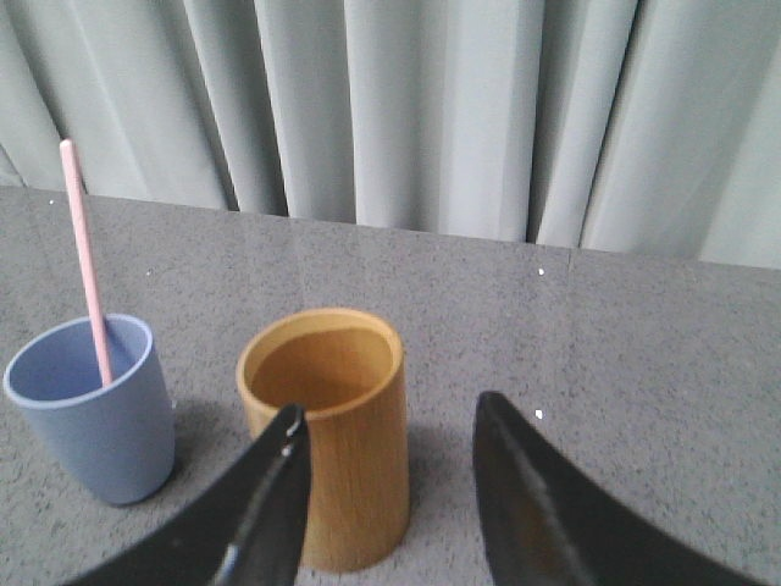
1. If a left-to-right scan line sweeps across the photo, does it pass the gripper before or after the cup?
after
2. Hit the cup sideways toward the nearest side edge of the frame. Which way is that, left or right?
left
